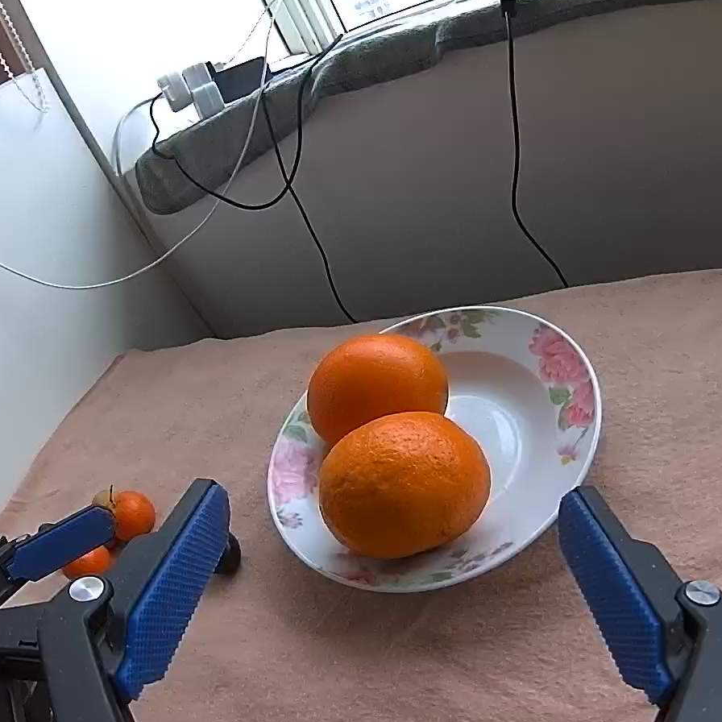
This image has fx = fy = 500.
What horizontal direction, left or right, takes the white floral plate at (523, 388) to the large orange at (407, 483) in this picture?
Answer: left
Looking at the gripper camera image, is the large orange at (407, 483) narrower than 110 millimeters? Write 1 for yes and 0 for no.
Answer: 1
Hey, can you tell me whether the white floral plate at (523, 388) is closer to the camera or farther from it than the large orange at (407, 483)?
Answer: farther
